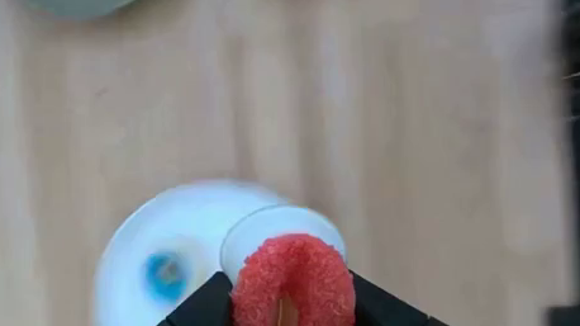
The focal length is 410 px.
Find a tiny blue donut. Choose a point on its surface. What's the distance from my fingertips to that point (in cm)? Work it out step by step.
Where the fingertips would meet: pixel (278, 279), depth: about 11.0 cm
Tiny blue donut: pixel (167, 267), depth: about 31.7 cm
Ahead = object depth - fingertip depth = 31.7 - 11.0 = 20.7 cm
Right of the fingertips: about -6.6 cm
Down from the fingertips: about 2.7 cm
Total distance = sqrt(ahead^2 + right^2 + down^2) = sqrt(20.7^2 + (-6.6)^2 + 2.7^2) = 21.9 cm
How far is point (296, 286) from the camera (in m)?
0.09
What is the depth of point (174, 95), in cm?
33.0
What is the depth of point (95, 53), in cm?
33.8
